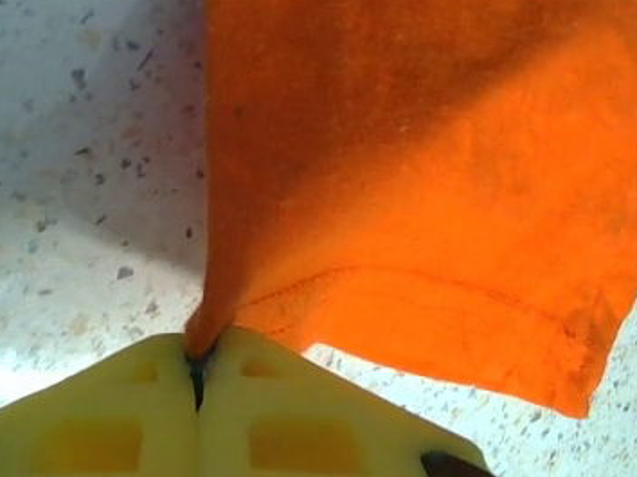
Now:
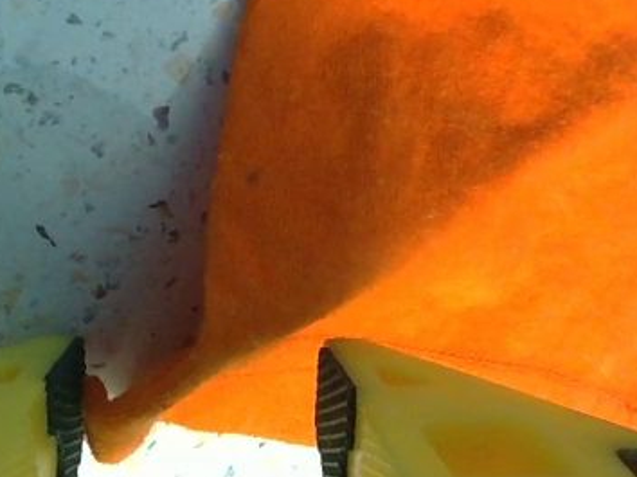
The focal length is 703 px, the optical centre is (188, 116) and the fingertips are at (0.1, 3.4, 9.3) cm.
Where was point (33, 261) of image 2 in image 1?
out of view
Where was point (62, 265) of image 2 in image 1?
[6, 203]
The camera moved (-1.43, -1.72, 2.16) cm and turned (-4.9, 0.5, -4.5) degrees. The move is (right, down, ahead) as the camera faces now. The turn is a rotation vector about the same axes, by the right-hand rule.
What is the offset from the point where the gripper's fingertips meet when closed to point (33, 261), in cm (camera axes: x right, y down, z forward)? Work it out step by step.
Same point in image 1: out of view, so can't triangulate
Estimated depth ≈ 8.8 cm
Right of the camera = (x - centre x) · depth / focal length = (33 - 188) · 8.8 / 703 = -1.9 cm
Down from the camera = (y - centre y) · depth / focal length = (261 - 116) · 8.8 / 703 = 1.8 cm
Offset = (right, down, depth) - fingertips = (-1.9, 1.8, 8.8) - (0.1, 3.4, 9.3) = (-2.0, -1.6, -0.5) cm
Is that point where the fingertips would close? maybe
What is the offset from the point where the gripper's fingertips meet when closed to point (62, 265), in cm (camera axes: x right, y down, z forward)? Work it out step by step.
Same point in image 1: (6, 203)
Lens distortion: small
Without the rotation = (6, 203) rotated by (4.9, -0.5, 4.5) degrees = (-3, 128)
Parallax in y = 128 - 265 = -137 px
Pixels from centre = 128 - 116 = 12 px
Depth = (focal length · move down - pixels from centre · move ahead) / parallax = (703 · (-1.72) - 12 · 2.16) / (-137) = (-1209.16 - 25.92) / (-137) = -1235.08 / (-137) = 9.0 cm
Right of the camera = (x - centre x) · depth / focal length = (62 - 188) · 9.0 / 703 = -1.6 cm
Down from the camera = (y - centre y) · depth / focal length = (265 - 116) · 9.0 / 703 = 1.9 cm
Offset = (right, down, depth) - fingertips = (-1.6, 1.9, 9.0) - (0.1, 3.4, 9.3) = (-1.7, -1.5, -0.3) cm
Is that point where the fingertips would close? maybe
